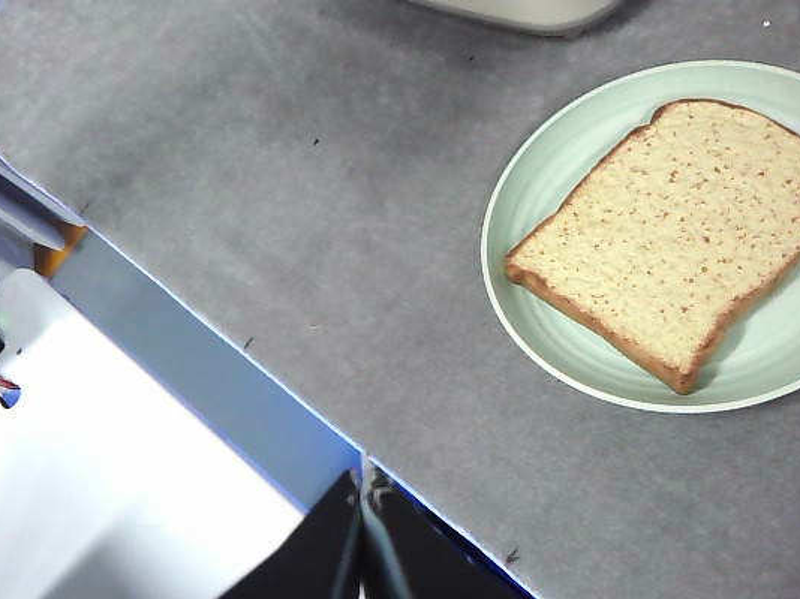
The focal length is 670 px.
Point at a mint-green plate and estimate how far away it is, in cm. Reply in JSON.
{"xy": [776, 351], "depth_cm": 32.3}
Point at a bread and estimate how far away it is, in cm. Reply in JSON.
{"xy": [689, 220], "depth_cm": 34.3}
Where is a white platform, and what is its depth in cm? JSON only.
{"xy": [54, 505], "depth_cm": 47.2}
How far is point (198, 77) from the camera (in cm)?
56.5
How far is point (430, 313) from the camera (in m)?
0.405
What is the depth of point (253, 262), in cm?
47.2
